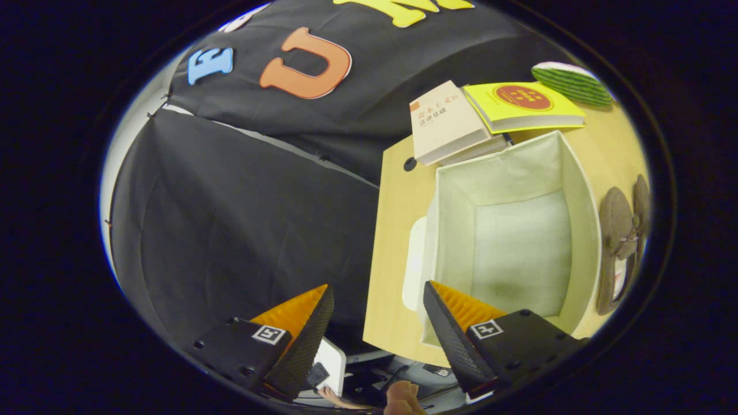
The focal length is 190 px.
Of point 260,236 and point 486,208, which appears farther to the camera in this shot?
point 260,236

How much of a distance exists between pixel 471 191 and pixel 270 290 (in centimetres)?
83.7

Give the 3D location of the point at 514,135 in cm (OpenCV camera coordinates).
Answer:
(32.5, -19.8, 30.3)

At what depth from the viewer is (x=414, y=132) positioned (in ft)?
1.346

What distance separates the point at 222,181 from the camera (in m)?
0.567

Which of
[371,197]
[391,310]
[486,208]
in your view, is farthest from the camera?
[371,197]

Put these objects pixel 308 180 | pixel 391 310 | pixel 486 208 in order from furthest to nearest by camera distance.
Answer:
pixel 308 180 → pixel 391 310 → pixel 486 208

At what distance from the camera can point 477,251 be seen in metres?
0.307

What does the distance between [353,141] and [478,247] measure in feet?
2.152

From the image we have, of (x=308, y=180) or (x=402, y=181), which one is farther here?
(x=308, y=180)

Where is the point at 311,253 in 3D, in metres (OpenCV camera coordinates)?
(-0.281, 0.226, 0.777)

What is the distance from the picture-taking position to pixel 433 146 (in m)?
0.342

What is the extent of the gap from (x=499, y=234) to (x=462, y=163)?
18.1 cm

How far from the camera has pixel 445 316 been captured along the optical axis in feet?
0.286

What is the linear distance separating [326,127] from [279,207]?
0.429m

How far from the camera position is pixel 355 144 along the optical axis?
744mm

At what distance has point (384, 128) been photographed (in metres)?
0.640

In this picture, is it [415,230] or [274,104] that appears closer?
[415,230]

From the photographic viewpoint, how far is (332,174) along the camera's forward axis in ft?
2.835

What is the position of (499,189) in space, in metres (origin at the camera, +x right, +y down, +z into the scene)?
(0.204, -0.038, 0.253)

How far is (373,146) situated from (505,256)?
0.671 meters

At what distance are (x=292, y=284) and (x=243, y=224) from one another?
365mm

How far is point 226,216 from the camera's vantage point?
57.4 centimetres
